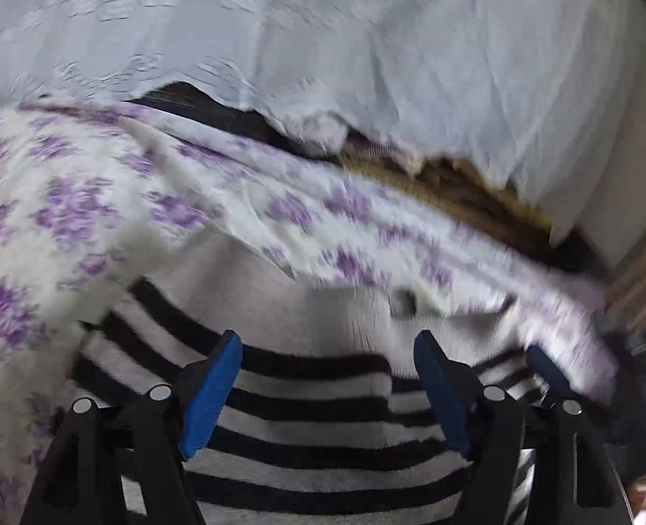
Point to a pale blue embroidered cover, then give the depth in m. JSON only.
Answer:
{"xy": [331, 45], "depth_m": 0.304}

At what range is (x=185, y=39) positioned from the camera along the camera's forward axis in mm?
264

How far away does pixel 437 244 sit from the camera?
299 millimetres

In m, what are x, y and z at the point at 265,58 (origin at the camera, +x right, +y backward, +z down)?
(-0.077, -0.311, -0.268)

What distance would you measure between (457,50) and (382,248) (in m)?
0.320

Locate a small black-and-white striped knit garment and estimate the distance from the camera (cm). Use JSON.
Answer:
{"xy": [311, 425], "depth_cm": 14.5}

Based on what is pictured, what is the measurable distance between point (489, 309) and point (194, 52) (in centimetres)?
48.7

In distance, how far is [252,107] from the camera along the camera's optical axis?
355 mm

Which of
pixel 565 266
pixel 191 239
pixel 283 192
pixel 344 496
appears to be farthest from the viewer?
pixel 565 266

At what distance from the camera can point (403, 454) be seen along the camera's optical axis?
14.1 cm

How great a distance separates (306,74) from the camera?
1.081 feet

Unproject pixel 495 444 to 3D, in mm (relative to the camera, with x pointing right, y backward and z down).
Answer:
(42, -51, 44)

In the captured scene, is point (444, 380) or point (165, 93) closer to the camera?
point (444, 380)

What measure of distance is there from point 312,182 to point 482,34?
1.159 feet

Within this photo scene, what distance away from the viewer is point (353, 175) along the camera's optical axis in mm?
362

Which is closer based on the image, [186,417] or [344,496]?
[186,417]

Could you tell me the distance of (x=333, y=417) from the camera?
151 mm

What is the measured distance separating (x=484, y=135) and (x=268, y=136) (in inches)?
13.37

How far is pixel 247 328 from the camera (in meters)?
0.170
